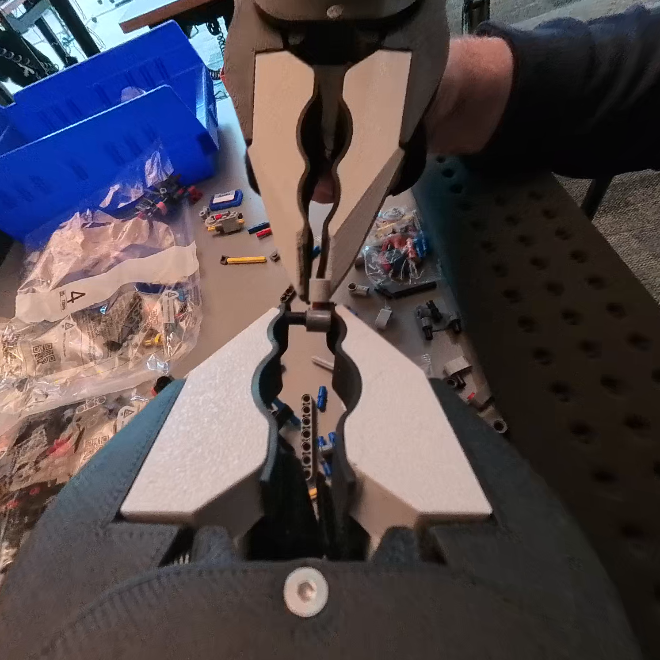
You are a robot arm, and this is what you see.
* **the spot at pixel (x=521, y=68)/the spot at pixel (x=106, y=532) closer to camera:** The spot at pixel (x=106, y=532)
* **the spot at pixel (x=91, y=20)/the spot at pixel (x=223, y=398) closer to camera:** The spot at pixel (x=223, y=398)
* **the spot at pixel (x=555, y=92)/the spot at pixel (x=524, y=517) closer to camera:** The spot at pixel (x=524, y=517)
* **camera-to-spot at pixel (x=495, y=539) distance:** 5.9 cm
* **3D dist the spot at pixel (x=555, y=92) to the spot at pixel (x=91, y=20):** 550.0 cm
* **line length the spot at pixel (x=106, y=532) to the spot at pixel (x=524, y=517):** 7.2 cm
